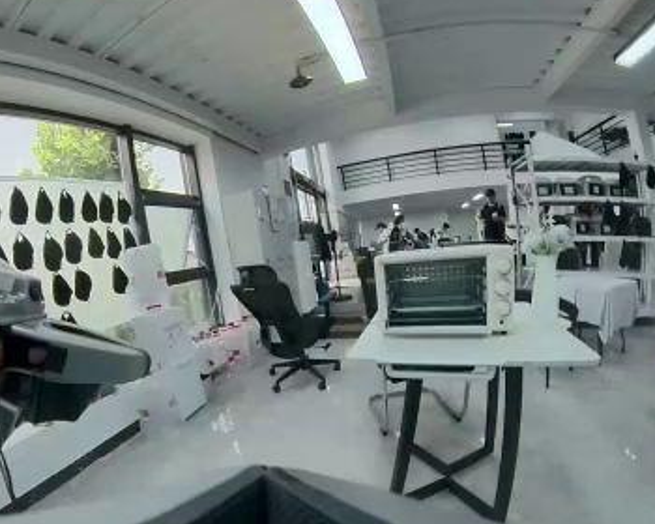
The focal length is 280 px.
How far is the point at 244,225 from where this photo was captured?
304.5 cm

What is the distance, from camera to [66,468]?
918 mm

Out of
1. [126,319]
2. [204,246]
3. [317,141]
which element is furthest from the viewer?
[317,141]

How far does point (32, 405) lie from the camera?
0.376ft

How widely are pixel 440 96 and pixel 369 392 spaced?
3679mm

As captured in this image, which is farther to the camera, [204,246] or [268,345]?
[204,246]

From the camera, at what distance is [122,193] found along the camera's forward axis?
2201mm

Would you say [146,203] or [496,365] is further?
[146,203]

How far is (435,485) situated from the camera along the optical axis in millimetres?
989

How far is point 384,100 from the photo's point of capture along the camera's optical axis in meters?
3.394

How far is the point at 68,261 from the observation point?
1.597 metres

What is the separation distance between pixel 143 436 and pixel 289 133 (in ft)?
13.672

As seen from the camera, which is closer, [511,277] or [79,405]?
[79,405]

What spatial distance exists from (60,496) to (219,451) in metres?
1.001

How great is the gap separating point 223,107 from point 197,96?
42.1cm

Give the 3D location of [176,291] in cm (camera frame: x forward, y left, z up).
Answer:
(272.5, 157.8, -25.5)

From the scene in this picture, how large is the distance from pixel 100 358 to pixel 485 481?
1.540 m

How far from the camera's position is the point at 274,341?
6.973 ft

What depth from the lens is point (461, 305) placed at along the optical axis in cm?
90.8

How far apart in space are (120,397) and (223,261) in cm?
198.6

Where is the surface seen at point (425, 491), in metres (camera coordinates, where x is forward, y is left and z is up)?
(0.967, -0.476, -0.950)

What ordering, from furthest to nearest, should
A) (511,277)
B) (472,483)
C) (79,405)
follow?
1. (472,483)
2. (511,277)
3. (79,405)

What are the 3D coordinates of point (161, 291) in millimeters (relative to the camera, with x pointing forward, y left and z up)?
(1816, 1177, -166)
